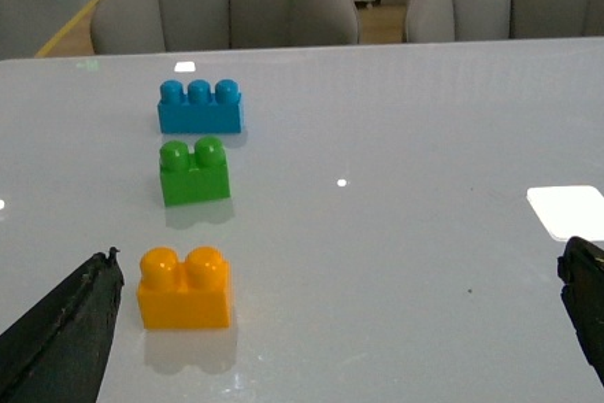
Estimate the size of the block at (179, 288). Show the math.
Physical size ≈ 6.5 cm
Opposite edges: (137, 288), (230, 288)
Size in pixels = 230 - 137 = 93 px
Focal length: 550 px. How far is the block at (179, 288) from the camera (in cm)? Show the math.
Distance from the camera = focal length · physical size / size in pixels = 550 · 6.5 / 93 = 38.4 cm
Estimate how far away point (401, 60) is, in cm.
82.5
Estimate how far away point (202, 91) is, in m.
0.613
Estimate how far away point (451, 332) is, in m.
0.391
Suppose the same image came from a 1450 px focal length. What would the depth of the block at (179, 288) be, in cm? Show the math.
Distance from the camera = focal length · physical size / size in pixels = 1450 · 6.5 / 93 = 101.3 cm
